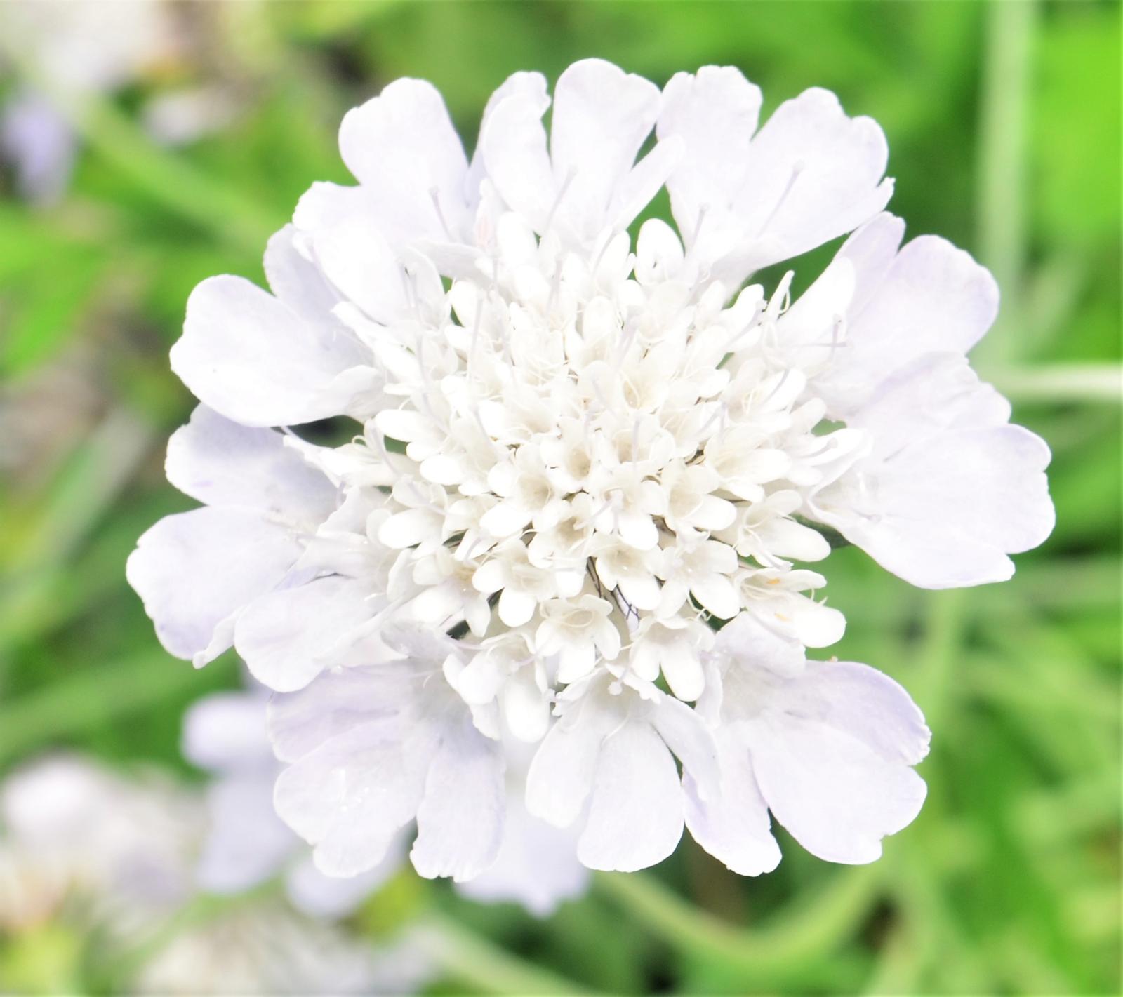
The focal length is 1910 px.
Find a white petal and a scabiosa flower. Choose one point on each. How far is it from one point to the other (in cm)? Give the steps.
White petal: pixel (943, 480), depth ≈ 10.5 cm
Scabiosa flower: pixel (587, 477), depth ≈ 10.4 cm
Offset in the image plane ≈ 2.0 cm
Depth offset = 10.5 - 10.4 = 0.1 cm
Straight-line distance = √(offset in the image plane² + depth offset²) = √(2.0² + 0.1²) = 2.0 cm
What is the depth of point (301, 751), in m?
0.105
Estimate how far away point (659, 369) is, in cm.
10.4
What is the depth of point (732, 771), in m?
0.104
